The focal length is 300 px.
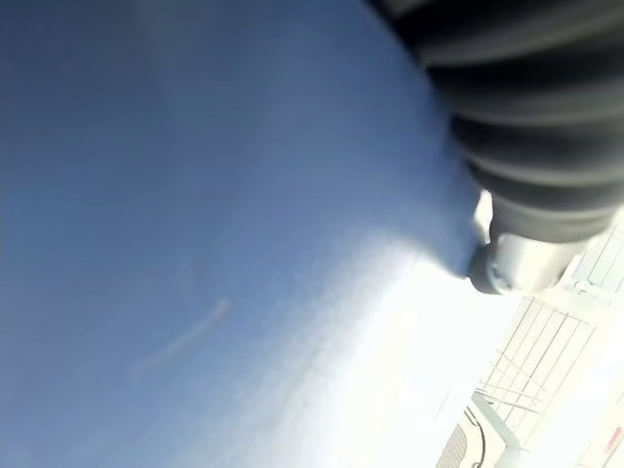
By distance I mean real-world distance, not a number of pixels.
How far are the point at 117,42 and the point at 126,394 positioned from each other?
9.3cm

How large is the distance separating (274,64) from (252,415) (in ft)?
0.408

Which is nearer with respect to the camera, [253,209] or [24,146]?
[24,146]

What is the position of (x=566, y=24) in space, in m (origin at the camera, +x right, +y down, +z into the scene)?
(0.069, -0.063, 0.084)

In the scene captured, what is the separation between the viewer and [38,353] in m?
0.076

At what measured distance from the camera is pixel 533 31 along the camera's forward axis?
0.292 ft

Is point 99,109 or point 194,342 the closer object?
point 99,109

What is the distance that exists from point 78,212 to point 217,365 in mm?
63

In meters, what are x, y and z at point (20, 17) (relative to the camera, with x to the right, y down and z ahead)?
(-0.059, -0.046, 0.058)

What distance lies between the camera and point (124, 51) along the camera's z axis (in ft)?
0.229

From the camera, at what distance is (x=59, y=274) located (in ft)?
0.244

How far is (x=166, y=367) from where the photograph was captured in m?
0.096

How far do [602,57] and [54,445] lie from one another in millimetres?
186

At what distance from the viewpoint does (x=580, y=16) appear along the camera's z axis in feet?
0.265

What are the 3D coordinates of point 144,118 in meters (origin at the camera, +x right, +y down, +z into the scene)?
(-0.043, -0.033, 0.076)

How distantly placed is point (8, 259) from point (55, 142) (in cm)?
2.8

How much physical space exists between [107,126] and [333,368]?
0.121m

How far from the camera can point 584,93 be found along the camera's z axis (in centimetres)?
9.3

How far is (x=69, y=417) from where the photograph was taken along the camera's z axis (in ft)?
0.275

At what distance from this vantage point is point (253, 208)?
99 millimetres
